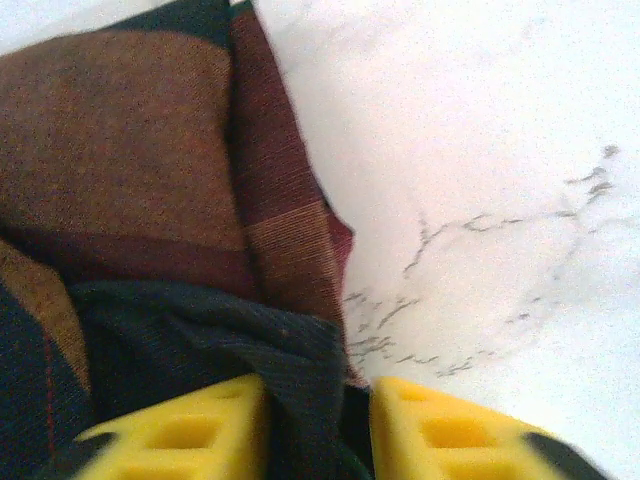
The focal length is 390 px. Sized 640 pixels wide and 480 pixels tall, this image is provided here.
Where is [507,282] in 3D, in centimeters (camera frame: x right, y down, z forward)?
(5.5, 1.1, 11.4)

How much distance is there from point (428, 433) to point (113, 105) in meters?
0.10

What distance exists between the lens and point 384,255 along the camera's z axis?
0.12 meters

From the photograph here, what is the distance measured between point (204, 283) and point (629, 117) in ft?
0.39

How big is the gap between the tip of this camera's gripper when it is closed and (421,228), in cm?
5.5

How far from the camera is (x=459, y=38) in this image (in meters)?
0.11

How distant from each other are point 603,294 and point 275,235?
0.312ft

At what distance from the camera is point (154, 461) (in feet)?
0.19

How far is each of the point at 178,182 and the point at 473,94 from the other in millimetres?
83

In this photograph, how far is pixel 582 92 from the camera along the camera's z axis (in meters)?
0.11

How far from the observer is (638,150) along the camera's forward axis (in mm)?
106

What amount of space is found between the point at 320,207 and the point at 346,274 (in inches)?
1.43

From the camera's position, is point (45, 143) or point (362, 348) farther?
point (362, 348)

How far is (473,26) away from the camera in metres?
0.11

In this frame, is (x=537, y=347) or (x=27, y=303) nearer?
(x=27, y=303)

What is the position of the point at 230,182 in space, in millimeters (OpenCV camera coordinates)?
(-21, -14, 93)

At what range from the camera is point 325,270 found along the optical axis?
0.291 feet

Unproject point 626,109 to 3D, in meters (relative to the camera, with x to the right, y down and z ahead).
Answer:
(0.083, -0.036, 0.106)

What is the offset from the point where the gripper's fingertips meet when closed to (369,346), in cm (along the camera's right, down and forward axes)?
(1.5, -0.4, 2.8)

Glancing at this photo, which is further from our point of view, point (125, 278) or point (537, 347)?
point (537, 347)

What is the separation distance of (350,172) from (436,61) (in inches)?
1.54

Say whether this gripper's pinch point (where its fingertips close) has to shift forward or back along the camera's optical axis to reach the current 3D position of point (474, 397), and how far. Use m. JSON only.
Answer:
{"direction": "forward", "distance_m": 0.026}

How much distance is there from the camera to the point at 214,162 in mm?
91

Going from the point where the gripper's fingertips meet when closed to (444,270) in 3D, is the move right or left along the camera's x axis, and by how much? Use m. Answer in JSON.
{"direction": "right", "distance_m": 0.036}

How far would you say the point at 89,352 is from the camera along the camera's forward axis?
9.2cm
